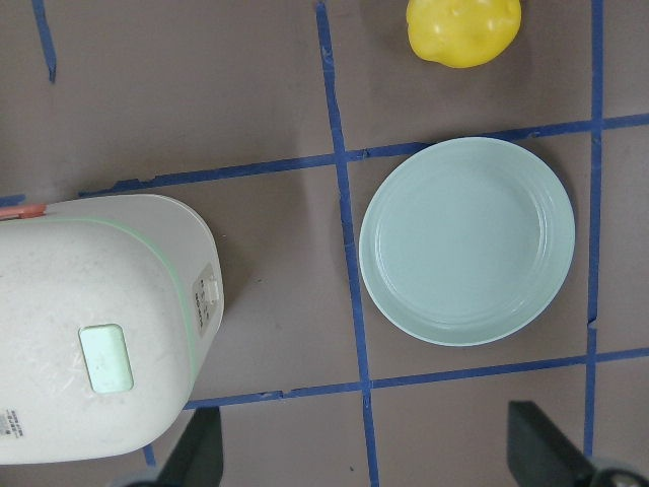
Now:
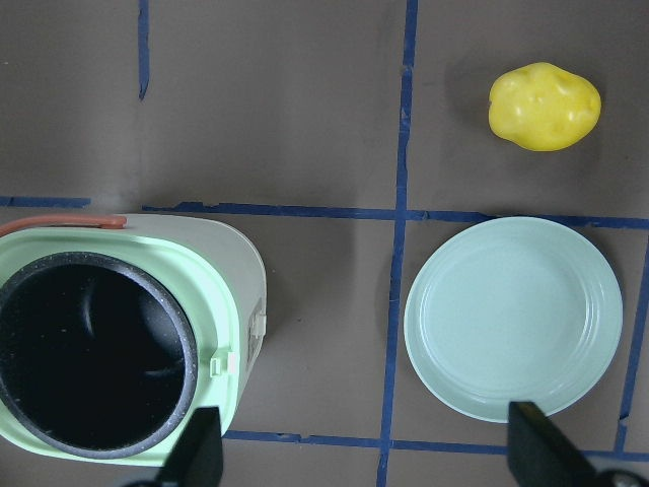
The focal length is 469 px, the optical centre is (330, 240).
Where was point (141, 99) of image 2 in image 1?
[53, 82]
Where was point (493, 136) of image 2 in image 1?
[418, 60]
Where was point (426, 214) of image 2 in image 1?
[365, 153]
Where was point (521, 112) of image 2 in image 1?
[440, 28]
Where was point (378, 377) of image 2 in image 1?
[348, 323]
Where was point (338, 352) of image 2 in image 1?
[303, 305]
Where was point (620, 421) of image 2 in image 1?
[589, 325]
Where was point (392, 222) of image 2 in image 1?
[334, 166]
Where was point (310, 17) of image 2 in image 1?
out of view
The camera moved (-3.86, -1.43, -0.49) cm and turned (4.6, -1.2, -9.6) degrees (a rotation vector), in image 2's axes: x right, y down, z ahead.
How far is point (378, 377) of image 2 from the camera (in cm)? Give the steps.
In image 1: (348, 323)
Lens distortion: small
Corrected for the turn = (348, 323) rotated by (-4.6, 1.2, 9.6) degrees = (341, 365)
Disparity in x = 341 - 378 = -37 px
Pixels from centre = 341 - 330 = 11 px
Depth = (focal length * move right - pixels from centre * move ahead) / disparity = (469 * (-3.86) - 11 * (-0.49)) / (-37) = (-1810.34 - (-5.39)) / (-37) = -1804.95 / (-37) = 48.8 cm
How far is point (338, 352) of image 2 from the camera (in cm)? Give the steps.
In image 1: (303, 305)
Lens distortion: small
Corrected for the turn = (303, 305) rotated by (-4.6, 1.2, 9.6) degrees = (299, 339)
Disparity in x = 299 - 338 = -39 px
Pixels from centre = 299 - 330 = -31 px
Depth = (focal length * move right - pixels from centre * move ahead) / disparity = (469 * (-3.86) - (-31) * (-0.49)) / (-39) = (-1810.34 - 15.19) / (-39) = -1825.53 / (-39) = 46.8 cm
